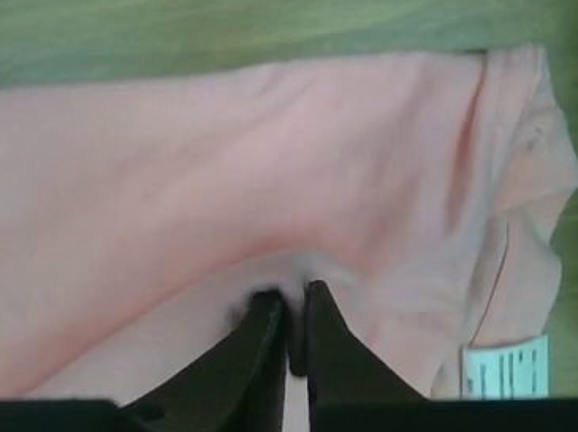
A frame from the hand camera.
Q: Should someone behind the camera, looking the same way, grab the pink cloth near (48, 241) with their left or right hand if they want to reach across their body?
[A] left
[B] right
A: B
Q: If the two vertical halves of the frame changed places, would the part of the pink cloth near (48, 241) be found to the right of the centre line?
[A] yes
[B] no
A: A
